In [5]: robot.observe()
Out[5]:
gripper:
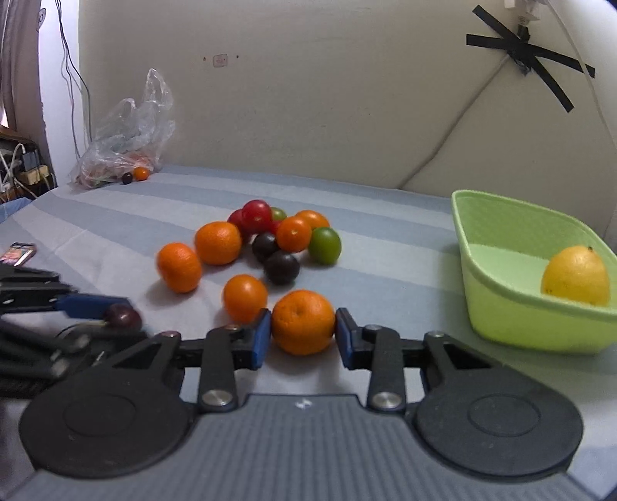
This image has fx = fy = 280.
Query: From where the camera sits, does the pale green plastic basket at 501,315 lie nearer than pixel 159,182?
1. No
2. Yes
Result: 2.
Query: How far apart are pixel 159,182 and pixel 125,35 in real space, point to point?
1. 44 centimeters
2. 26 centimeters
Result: 1.
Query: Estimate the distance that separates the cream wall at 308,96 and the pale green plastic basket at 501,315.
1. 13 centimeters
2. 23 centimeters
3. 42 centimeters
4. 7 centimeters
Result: 3.
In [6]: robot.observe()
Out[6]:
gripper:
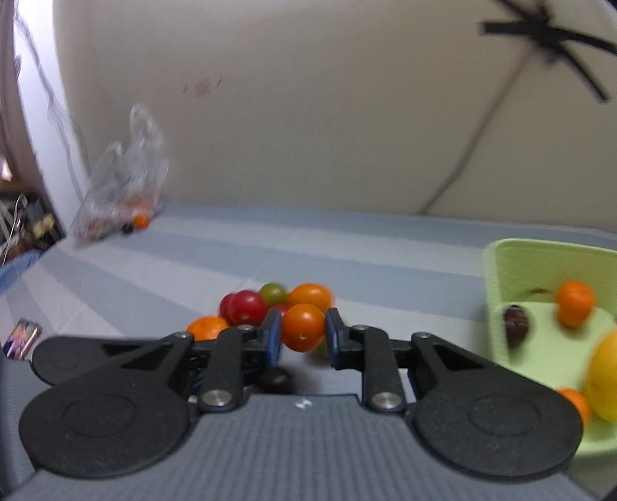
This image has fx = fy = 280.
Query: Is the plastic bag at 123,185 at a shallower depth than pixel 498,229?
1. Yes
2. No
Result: 2.
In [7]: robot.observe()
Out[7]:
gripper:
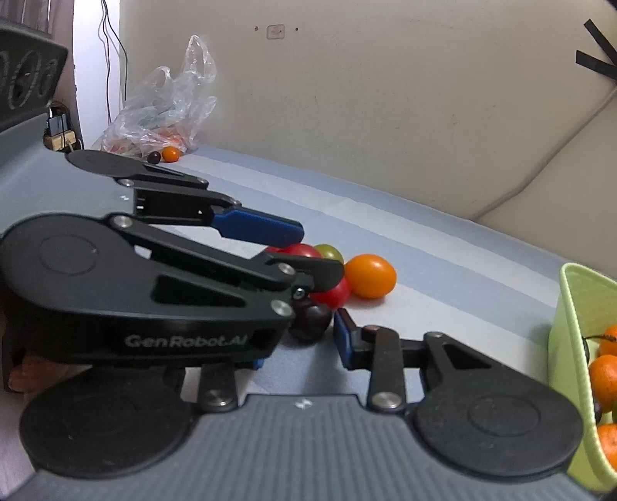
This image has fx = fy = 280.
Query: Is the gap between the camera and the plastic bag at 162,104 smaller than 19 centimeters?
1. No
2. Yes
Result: 1.
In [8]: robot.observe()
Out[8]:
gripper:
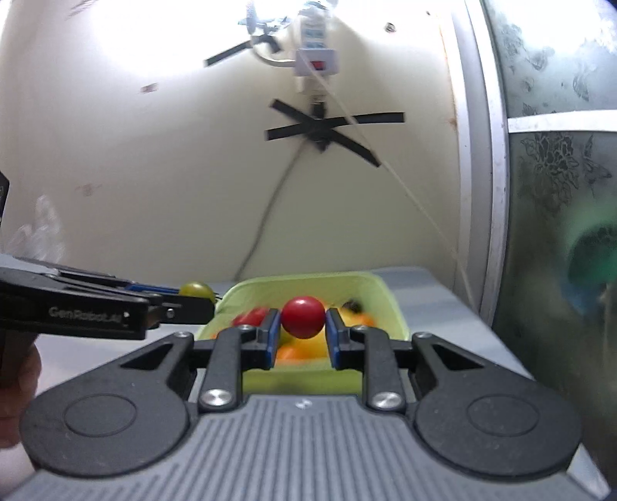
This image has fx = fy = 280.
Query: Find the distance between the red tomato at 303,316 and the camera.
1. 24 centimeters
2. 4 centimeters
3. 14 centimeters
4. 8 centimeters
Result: 3.
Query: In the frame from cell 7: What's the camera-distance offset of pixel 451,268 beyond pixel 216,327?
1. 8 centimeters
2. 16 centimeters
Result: 2.
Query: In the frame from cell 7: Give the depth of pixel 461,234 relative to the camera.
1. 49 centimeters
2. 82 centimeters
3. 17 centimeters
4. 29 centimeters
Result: 4.
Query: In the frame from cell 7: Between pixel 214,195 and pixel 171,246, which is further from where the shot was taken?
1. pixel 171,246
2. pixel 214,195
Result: 2.
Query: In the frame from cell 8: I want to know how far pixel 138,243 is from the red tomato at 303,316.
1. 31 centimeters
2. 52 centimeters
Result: 2.
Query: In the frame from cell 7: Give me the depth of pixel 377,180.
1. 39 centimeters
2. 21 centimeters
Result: 1.
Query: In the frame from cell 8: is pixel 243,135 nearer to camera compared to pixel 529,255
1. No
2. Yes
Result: 1.
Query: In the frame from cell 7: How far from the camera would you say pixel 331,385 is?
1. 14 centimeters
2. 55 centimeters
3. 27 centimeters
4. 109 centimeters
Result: 1.
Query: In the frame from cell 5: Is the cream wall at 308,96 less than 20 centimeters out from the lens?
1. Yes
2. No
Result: 2.
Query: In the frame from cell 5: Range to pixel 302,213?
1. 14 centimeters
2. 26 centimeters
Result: 2.
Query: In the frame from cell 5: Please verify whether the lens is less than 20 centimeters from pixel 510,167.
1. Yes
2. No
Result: 2.
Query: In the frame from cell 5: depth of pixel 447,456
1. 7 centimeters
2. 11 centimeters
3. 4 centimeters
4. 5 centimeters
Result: 3.
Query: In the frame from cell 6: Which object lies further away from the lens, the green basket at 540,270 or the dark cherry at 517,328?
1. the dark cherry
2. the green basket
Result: 2.
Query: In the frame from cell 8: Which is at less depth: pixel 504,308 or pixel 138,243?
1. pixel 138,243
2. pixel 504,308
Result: 2.
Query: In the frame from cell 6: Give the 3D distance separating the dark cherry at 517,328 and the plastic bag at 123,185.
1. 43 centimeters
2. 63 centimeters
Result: 2.
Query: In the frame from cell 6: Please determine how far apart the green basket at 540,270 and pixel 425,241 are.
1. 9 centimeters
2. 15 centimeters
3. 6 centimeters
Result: 2.
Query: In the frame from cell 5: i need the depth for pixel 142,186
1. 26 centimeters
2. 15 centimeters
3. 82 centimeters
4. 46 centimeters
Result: 4.
